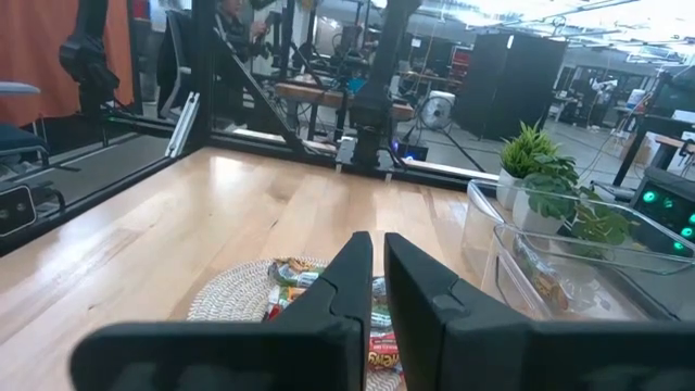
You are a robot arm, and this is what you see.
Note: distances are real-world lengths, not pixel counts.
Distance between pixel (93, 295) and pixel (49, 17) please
221.0 centimetres.
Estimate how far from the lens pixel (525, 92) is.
387.4 centimetres.
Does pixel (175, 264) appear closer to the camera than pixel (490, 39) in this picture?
Yes.
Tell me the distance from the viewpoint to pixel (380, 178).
75.7 centimetres.
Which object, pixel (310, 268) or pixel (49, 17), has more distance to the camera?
Pixel (49, 17).
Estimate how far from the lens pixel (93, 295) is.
31.7 centimetres.
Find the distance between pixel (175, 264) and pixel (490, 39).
429.9 centimetres.
